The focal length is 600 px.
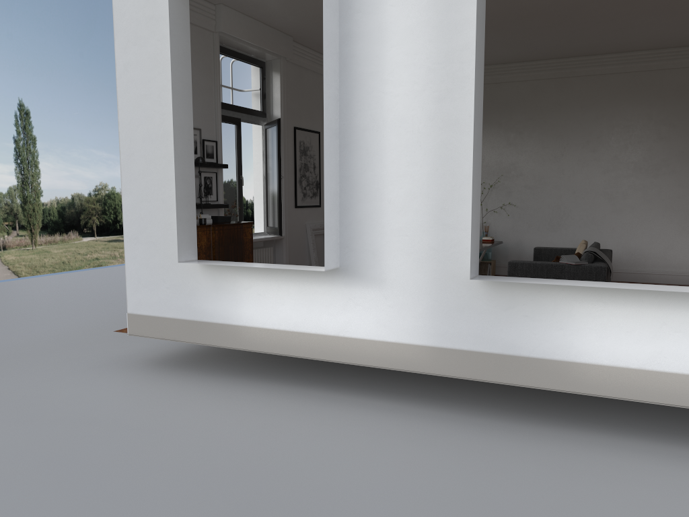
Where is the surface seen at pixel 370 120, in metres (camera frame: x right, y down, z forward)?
(0.23, -1.32, 5.19)

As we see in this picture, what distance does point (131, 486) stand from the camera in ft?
13.1

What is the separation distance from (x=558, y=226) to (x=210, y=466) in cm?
872

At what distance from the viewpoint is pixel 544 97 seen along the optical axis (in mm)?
10972

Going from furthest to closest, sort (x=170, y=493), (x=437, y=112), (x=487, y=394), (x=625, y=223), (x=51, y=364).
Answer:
(x=625, y=223) → (x=51, y=364) → (x=487, y=394) → (x=437, y=112) → (x=170, y=493)

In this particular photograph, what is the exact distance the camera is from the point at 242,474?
4.18 meters

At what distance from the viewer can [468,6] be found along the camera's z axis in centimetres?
472

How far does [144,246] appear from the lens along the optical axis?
6.46 metres

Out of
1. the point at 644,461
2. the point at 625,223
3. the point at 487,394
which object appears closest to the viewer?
the point at 644,461

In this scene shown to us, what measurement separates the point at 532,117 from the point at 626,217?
8.11 ft

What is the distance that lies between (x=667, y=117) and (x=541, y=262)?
4422mm

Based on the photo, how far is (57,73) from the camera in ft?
31.3

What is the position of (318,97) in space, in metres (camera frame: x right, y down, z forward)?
(-0.45, -3.04, 10.46)

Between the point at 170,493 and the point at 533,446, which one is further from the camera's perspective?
the point at 533,446

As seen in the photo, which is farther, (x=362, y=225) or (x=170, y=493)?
(x=362, y=225)

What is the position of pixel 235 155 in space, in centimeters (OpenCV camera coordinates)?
(-162, -172, 881)

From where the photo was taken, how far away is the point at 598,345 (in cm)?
460

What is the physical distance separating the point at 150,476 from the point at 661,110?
32.8ft

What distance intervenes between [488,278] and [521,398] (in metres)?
1.63

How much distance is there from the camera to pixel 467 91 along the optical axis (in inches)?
189

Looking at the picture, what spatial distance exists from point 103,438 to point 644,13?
8.43m

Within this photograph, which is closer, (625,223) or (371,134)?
(371,134)

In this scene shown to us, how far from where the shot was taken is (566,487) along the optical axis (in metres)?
3.98
